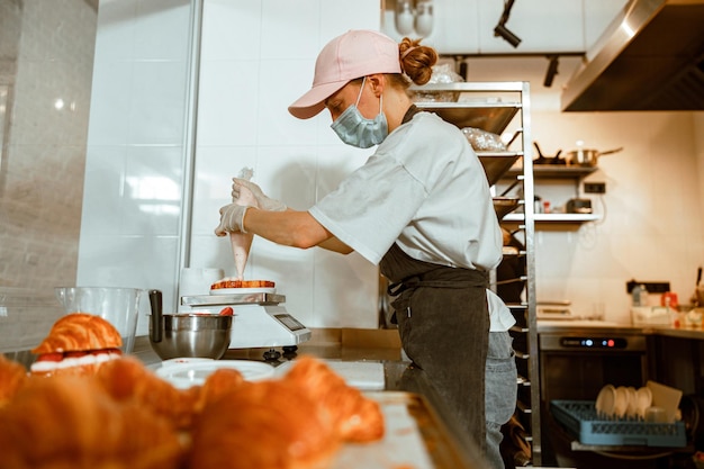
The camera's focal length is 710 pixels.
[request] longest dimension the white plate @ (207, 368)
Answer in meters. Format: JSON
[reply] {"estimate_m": 0.2}
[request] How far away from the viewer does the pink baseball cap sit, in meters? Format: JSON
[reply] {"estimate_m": 1.7}
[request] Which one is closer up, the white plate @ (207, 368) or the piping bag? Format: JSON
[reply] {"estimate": "white plate"}
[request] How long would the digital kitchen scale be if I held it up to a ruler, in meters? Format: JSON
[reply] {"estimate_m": 0.3}
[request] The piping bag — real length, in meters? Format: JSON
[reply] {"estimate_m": 0.3}
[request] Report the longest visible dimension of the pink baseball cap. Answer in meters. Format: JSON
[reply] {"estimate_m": 0.3}
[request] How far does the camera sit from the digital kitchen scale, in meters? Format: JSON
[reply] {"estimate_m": 1.7}
